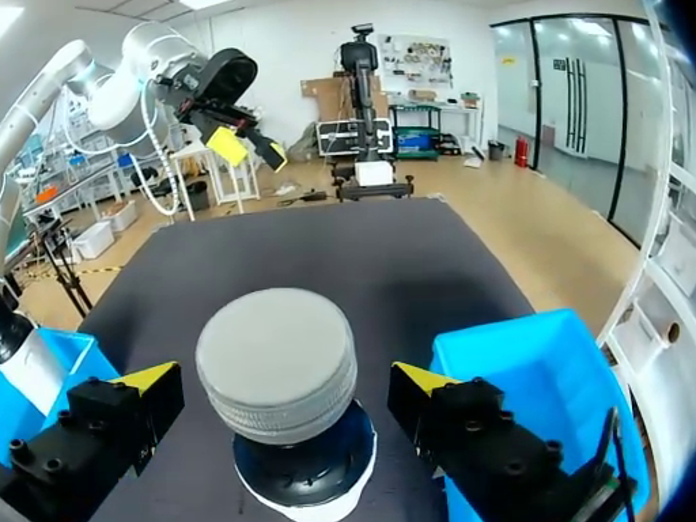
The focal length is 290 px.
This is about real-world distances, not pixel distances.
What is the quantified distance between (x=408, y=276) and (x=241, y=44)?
426.0 cm

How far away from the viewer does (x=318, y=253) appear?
0.46m

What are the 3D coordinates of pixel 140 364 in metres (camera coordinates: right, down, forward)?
(-0.244, 0.127, 0.263)

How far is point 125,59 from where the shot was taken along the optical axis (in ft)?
0.89

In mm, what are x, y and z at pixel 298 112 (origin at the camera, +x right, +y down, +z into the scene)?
(-631, -2126, 3664)

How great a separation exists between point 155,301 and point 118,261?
2155 millimetres

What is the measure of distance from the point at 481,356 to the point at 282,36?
4.34 meters

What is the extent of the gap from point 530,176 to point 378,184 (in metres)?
2.38

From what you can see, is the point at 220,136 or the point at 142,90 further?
the point at 142,90

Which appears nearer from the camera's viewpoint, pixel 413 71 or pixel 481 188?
pixel 481 188

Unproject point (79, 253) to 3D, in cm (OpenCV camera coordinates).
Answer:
(-252.7, -9.4, 185.2)

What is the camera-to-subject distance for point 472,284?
382mm

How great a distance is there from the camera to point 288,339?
64mm

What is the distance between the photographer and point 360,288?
386mm

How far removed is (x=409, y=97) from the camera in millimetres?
3770

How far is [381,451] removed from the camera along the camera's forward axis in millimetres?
202

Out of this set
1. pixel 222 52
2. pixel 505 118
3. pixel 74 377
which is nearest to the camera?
pixel 74 377

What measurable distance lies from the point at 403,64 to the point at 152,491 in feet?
15.33

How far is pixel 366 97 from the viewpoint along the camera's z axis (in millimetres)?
2098

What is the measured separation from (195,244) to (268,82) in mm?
3844

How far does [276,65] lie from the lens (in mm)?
3242

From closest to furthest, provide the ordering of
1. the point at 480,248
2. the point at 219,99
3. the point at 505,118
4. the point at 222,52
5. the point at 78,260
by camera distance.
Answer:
the point at 222,52 < the point at 219,99 < the point at 480,248 < the point at 78,260 < the point at 505,118
